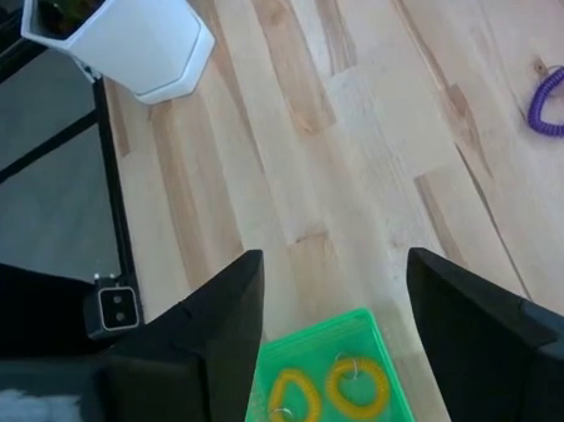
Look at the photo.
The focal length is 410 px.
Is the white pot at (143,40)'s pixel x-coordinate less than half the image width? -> yes
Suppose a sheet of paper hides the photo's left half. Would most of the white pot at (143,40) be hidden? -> yes
